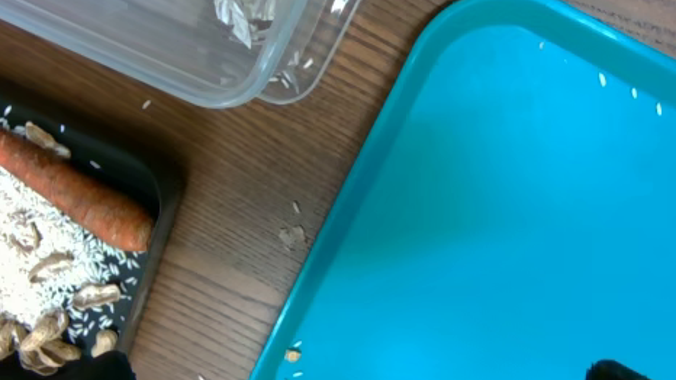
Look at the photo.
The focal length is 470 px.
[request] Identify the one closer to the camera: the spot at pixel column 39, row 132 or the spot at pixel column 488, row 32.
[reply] Closer: the spot at pixel column 488, row 32
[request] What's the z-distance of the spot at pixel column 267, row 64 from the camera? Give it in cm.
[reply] Close to 15.8 centimetres.
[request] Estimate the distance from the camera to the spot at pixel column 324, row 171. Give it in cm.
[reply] The spot at pixel column 324, row 171 sits about 26.6 centimetres away.
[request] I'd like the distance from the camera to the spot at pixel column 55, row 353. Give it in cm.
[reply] Somewhere near 30.4 centimetres.
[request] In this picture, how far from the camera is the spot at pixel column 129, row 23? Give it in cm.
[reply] Maybe 26.2 centimetres.
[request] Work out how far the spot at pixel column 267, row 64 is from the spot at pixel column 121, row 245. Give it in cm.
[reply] Roughly 15.4 centimetres in a straight line.
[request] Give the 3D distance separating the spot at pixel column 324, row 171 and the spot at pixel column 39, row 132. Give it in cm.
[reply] My estimate is 16.3 centimetres.
